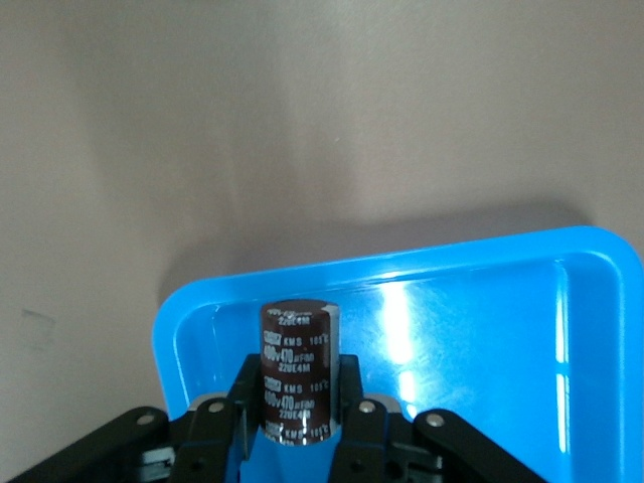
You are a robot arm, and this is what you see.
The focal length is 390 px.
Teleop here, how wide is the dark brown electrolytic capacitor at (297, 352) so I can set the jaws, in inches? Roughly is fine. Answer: 1 in
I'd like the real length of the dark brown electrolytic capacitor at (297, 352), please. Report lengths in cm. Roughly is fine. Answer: 5 cm
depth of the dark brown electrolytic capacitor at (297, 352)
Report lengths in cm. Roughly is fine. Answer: 13 cm
